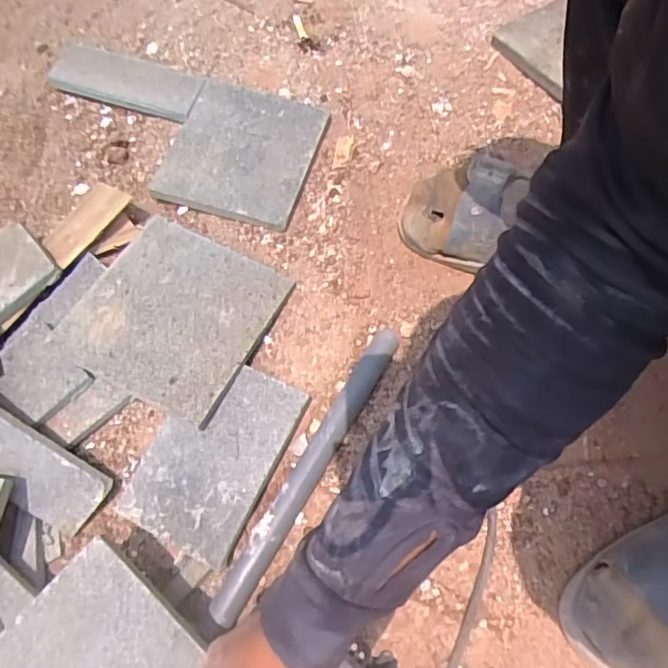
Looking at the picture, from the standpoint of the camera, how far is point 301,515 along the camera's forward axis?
467 mm

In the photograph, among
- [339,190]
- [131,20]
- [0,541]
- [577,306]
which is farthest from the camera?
[131,20]

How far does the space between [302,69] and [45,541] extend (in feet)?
1.726

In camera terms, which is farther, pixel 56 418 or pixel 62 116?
pixel 62 116

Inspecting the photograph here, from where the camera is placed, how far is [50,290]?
0.512 meters

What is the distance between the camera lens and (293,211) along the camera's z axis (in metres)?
0.542

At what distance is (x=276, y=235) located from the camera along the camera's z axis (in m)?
0.547

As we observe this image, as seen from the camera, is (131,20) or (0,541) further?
(131,20)

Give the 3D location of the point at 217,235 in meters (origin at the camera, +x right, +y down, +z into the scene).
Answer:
(-0.113, -0.096, 0.556)

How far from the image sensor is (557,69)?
606 millimetres

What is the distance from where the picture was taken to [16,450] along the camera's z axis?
44.0 centimetres

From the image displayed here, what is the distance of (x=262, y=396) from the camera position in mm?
477

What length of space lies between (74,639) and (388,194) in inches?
17.77

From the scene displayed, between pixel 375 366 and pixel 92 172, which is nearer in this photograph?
pixel 375 366

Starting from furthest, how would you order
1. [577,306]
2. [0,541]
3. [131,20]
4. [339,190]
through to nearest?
[131,20] > [339,190] > [0,541] > [577,306]

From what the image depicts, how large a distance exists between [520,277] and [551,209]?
0.029m

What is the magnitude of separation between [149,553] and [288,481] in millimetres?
126

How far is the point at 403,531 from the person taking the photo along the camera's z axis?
245 mm

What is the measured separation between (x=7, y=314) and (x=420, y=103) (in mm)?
458

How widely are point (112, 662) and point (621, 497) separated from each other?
15.55 inches

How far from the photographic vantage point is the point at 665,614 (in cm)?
38.8

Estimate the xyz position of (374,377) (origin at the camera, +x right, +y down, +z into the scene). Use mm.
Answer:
(34, 37, 486)

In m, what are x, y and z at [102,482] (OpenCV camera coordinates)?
(-0.184, 0.118, 0.455)
